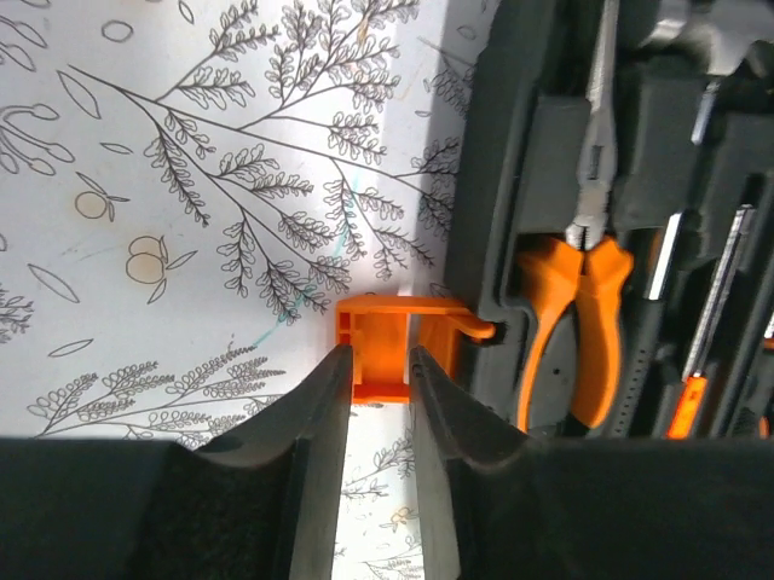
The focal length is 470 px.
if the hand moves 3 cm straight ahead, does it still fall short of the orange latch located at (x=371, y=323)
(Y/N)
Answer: N.
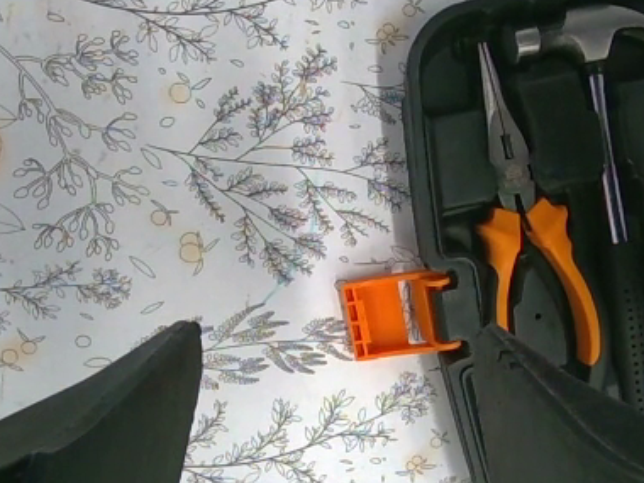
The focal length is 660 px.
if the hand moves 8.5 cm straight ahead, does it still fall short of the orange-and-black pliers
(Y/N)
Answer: Y.
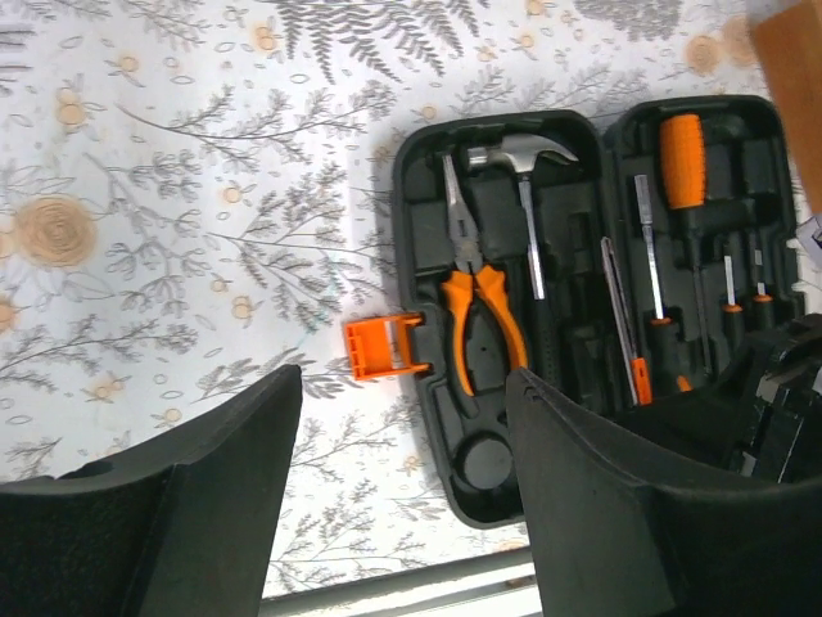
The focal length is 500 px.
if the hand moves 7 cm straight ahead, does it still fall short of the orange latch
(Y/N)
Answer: Y.
